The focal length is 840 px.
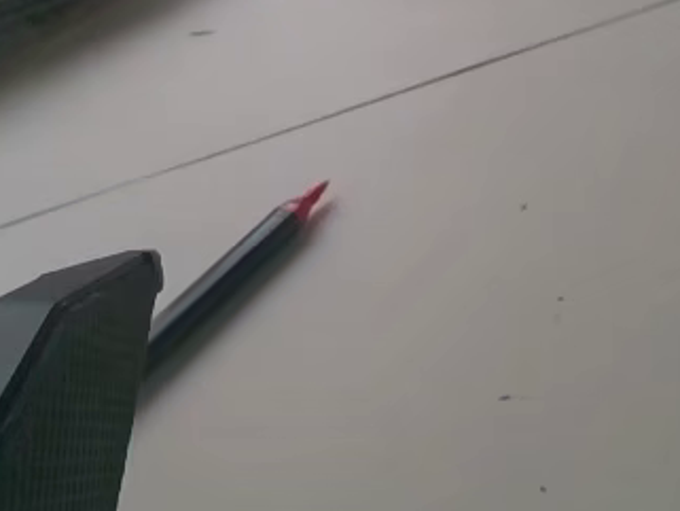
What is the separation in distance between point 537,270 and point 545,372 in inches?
1.67

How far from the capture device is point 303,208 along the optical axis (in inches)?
10.34

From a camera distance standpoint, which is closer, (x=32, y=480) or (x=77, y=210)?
(x=32, y=480)

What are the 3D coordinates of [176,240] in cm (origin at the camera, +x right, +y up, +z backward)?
(-5.1, 0.5, -26.4)

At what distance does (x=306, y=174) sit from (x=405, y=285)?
6.8 centimetres

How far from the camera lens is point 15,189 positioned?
0.966ft

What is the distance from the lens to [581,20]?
1.264 feet

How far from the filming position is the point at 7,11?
0.374 m

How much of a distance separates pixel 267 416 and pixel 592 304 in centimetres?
9.6

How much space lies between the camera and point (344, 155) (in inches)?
11.81

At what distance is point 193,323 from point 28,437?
0.160m

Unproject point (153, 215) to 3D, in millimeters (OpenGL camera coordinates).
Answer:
(-61, 14, -277)

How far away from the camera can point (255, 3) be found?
43.2cm

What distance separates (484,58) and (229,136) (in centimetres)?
12.0

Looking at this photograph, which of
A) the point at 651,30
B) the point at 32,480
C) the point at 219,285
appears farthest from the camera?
the point at 651,30

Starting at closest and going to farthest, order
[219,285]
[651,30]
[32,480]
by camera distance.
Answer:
[32,480], [219,285], [651,30]

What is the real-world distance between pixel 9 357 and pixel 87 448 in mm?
14

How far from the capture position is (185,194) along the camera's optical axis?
285 mm

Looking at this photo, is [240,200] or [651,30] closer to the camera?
[240,200]

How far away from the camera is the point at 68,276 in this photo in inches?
3.41

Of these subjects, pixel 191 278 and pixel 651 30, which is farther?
pixel 651 30

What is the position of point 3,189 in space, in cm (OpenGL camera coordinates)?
(-11.8, 2.3, -29.5)

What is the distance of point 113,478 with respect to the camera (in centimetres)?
8.7
